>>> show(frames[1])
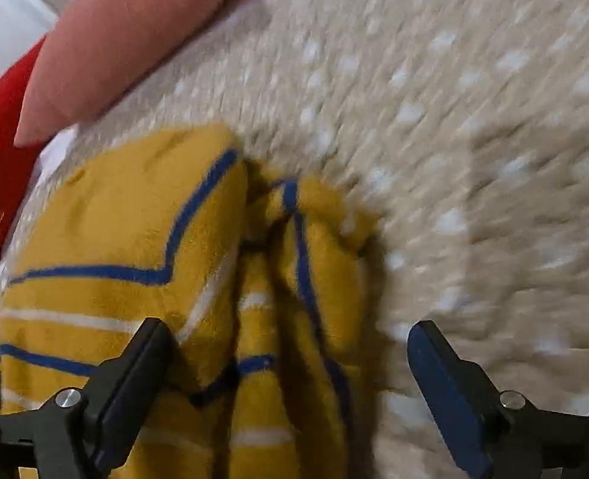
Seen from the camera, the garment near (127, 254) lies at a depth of 13.5 cm.
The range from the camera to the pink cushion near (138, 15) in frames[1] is 30.0 cm.
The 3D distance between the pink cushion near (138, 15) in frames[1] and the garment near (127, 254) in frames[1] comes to 30.2 cm.
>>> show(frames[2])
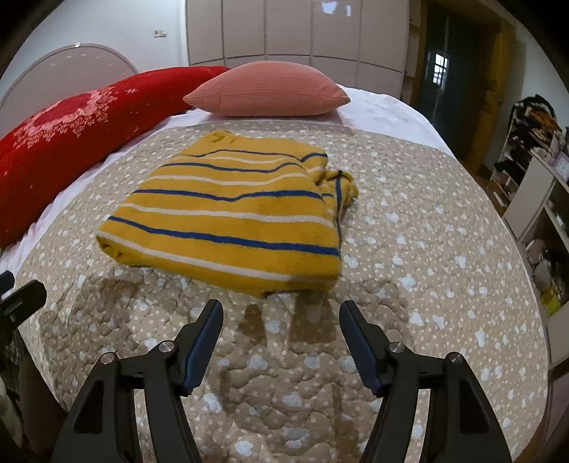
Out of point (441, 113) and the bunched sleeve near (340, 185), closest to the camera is the bunched sleeve near (340, 185).
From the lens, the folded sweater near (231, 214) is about 16.5 cm away.
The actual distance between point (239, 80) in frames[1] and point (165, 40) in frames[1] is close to 16.1 cm.
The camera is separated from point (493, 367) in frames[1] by 9.6 cm.
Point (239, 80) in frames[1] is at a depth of 26.3 cm.
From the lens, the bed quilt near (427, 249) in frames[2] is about 20.0 cm away.
